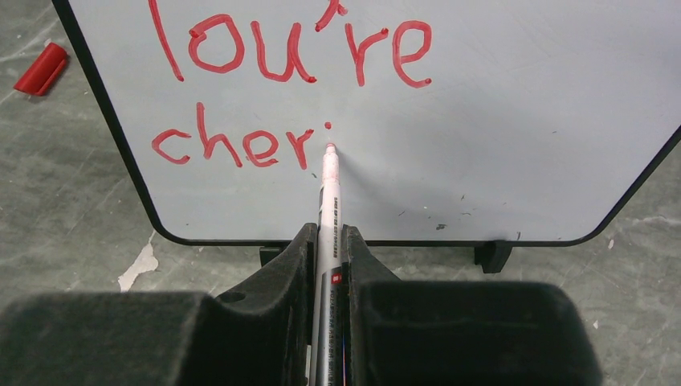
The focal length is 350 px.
What is the distance between the camera and pixel (x=44, y=59)? No need to be exact. Tell me briefly.
I'd estimate 10 inches.
Does pixel (x=347, y=60) appear closer to the camera than pixel (x=440, y=244) in this picture?
yes
So how far away from us is pixel (x=521, y=240) in this picture? No need to be exact. Tell me briefly.
About 9 inches from the camera.
Where along the depth axis is pixel (x=299, y=60), counting from the camera? No need to be exact. Tell me briefly.
It's 6 inches away.
